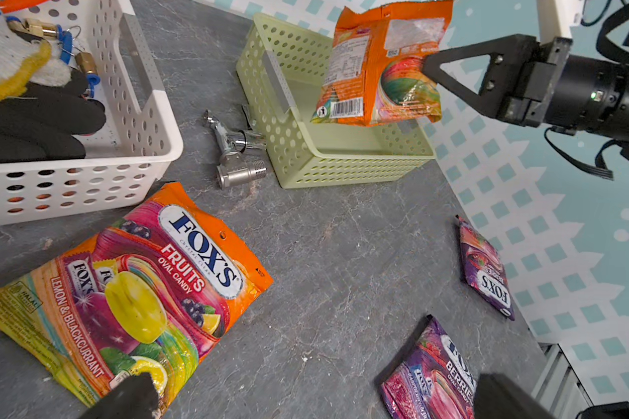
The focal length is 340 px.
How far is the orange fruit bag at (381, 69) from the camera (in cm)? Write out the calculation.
Actual size ~ 12.5 cm
Opposite edges: (375, 125), (390, 4)
Apparent size = sqrt((390 - 375)**2 + (125 - 4)**2) = 122 px
Distance from the camera = focal length * actual size / apparent size = 340 * 12.5 / 122 = 34.8 cm
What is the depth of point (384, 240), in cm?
51.2
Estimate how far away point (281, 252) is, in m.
0.386
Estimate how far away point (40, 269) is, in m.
0.230
